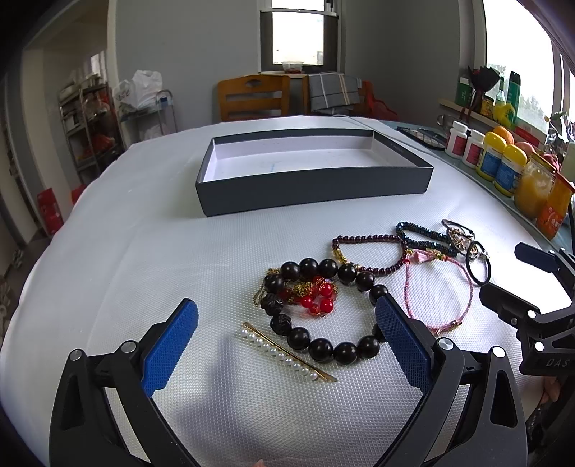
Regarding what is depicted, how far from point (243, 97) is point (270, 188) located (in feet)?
3.898

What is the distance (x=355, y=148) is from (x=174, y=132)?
3.824 feet

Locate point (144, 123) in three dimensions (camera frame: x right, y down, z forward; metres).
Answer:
(-0.828, -0.663, 0.955)

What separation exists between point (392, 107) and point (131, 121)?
163.0 cm

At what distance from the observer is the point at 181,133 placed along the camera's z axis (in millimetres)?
532

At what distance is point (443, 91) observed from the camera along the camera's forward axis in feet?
2.379

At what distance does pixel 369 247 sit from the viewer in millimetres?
190

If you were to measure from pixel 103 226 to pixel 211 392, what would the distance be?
259 mm

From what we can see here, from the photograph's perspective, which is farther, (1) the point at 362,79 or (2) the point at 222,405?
(1) the point at 362,79

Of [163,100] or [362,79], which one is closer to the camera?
[163,100]

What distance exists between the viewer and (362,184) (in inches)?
9.36

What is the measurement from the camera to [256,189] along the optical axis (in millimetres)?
216

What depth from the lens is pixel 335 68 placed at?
3.732ft

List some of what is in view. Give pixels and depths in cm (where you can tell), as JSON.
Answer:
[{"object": "purple-bead bracelet", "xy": [371, 239]}, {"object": "large dark-bead bracelet", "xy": [323, 350]}, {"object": "empty dark grey box", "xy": [312, 186], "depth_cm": 22.8}, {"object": "wooden chair", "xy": [253, 97], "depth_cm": 109.8}, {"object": "pearl hair clip", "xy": [284, 350], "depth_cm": 12.3}]

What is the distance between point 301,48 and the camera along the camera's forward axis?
1036 millimetres

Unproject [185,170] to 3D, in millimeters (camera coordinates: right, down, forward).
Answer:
(-169, -110, 326)

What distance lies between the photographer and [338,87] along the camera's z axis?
3.342 feet

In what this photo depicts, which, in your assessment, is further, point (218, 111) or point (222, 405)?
point (218, 111)
